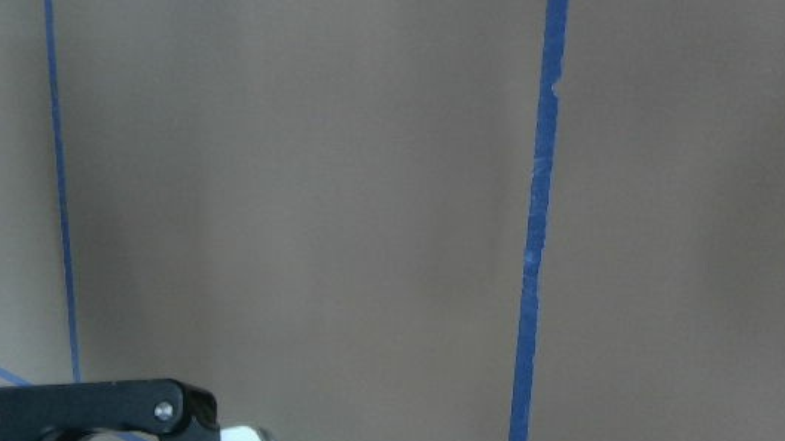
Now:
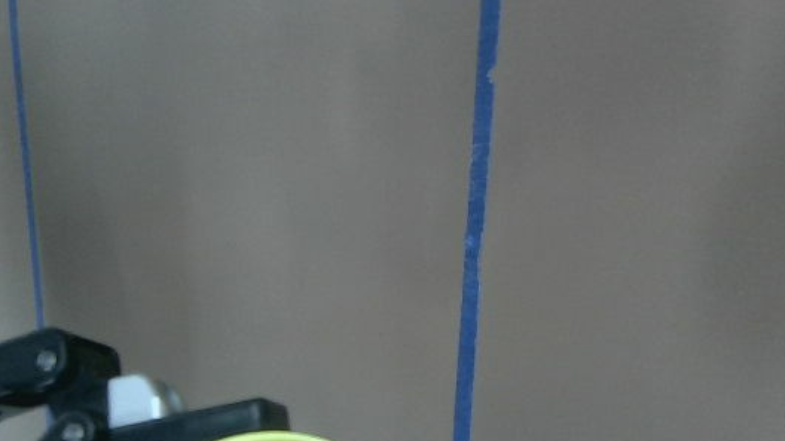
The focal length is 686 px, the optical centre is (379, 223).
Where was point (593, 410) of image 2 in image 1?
[658, 433]
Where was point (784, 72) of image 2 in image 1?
out of view
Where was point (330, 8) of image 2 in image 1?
[385, 17]
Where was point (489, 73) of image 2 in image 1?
[554, 86]
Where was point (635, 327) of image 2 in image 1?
[706, 350]
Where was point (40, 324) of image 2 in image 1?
[73, 330]
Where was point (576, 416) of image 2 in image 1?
[639, 439]
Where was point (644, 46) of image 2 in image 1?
[723, 62]
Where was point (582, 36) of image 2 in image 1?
[655, 50]
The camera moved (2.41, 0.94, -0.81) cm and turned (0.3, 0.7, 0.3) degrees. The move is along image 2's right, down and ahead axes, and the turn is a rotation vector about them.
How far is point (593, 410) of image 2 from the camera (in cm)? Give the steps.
Same point in image 1: (658, 433)
Lens distortion: small
Corrected for the turn = (658, 433) rotated by (-0.3, -0.7, -0.3) degrees = (650, 434)
Shift in x = 650 − 593 = 57 px
Pixels from centre = 650 − 379 = 271 px
Depth = (focal length × move right − pixels from centre × move ahead) / shift = (686 × 2.41 − 271 × (-0.81)) / 57 = (1653.26 − (-219.51)) / 57 = 1872.77 / 57 = 32.9 cm
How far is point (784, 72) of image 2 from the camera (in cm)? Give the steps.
Same point in image 1: out of view, so can't triangulate
Depth ≈ 25.8 cm
